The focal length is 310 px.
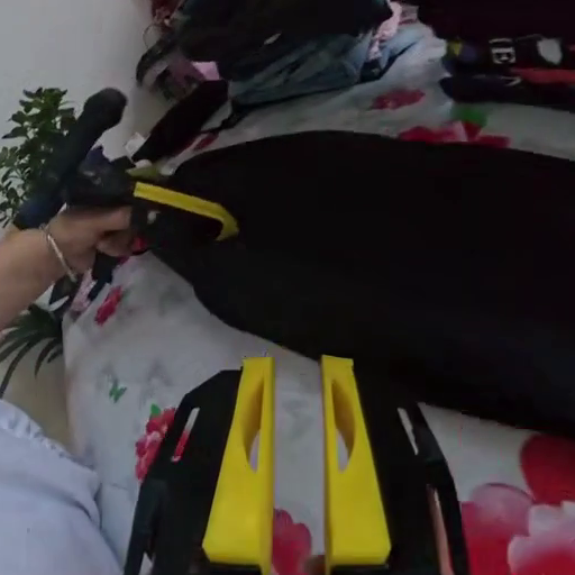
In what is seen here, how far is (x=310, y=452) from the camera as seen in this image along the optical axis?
198 mm

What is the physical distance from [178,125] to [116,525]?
1094 mm

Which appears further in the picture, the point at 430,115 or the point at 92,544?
the point at 430,115

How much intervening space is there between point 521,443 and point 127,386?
42.9cm

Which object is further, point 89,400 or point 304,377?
point 89,400

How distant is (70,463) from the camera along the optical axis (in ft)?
0.923

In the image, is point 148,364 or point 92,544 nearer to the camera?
point 92,544

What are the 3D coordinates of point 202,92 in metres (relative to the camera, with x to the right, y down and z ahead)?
(-0.281, -0.687, 0.994)

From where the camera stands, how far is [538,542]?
0.318ft

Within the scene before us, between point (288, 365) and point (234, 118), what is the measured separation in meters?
0.758

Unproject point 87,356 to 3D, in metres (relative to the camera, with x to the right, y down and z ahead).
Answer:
(-0.369, 0.108, 0.500)

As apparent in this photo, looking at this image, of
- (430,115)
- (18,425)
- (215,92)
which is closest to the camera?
(18,425)

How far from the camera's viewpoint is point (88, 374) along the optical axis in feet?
1.518

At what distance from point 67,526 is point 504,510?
14.92 inches

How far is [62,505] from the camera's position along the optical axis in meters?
0.225

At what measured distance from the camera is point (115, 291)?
573mm

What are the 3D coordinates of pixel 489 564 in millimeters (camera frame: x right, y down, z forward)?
(113, 139, 103)

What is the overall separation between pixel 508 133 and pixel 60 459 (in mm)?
656

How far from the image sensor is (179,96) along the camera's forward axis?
47.18 inches

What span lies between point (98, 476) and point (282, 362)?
0.928 feet

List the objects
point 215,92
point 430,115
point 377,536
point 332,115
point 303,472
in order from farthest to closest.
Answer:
point 215,92
point 332,115
point 430,115
point 303,472
point 377,536

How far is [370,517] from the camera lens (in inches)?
2.14

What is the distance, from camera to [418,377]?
0.591ft
